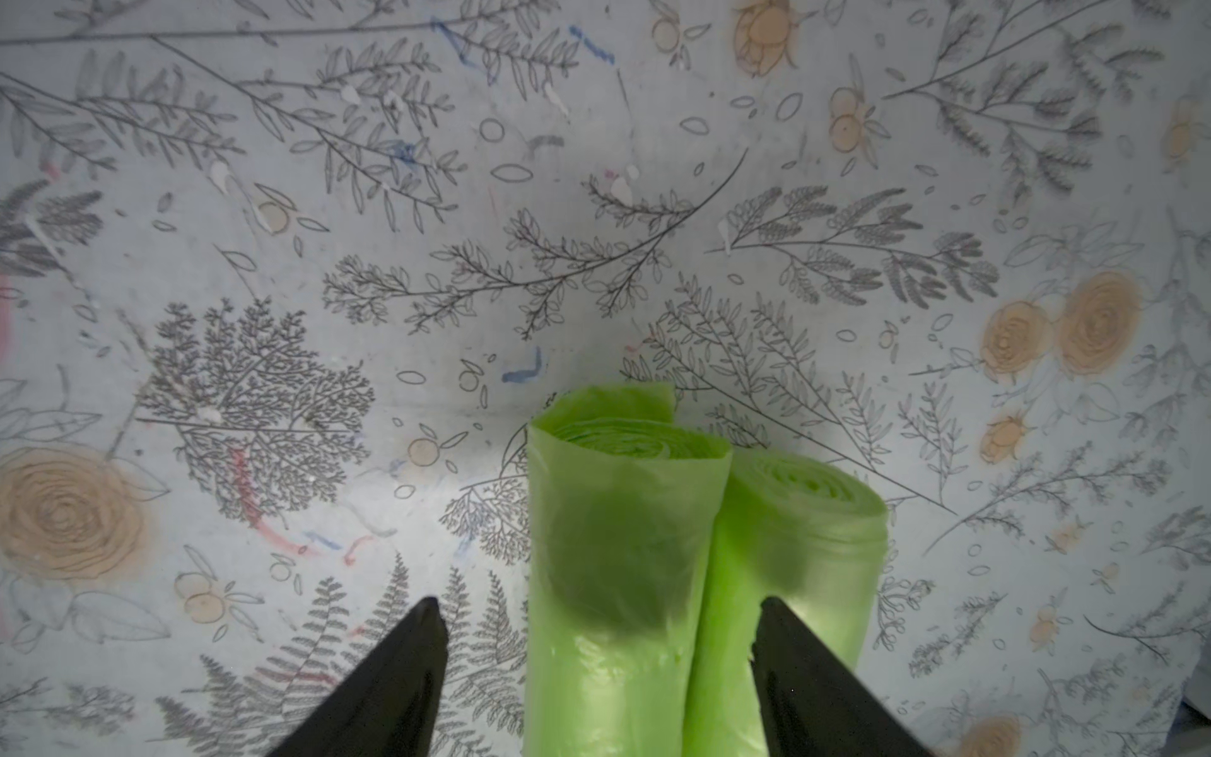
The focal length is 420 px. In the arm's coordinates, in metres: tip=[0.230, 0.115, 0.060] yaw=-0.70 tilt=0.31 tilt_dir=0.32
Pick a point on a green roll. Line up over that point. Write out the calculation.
Green roll: pixel (628, 479)
Where the gripper would land: (599, 605)
Offset right in the picture: about 0.007 m
Offset up in the picture: about 0.028 m
Picture right, in the arm's axes = (cos(yaw), sin(yaw)) = (cos(-0.70), sin(-0.70)) = (0.765, -0.644)
Picture up, in the arm's axes = (-sin(yaw), cos(yaw)) = (0.644, 0.765)
Move = offset right * picture right + offset up * picture up = 0.007 * (0.765, -0.644) + 0.028 * (0.644, 0.765) = (0.023, 0.017) m
Target = tip + move = (0.230, 0.115) + (0.023, 0.017) = (0.253, 0.132) m
Length of the move = sqrt(0.023^2 + 0.017^2) = 0.029 m
Lined up to begin with (within 0.02 m)? 0.029 >= 0.02, so no
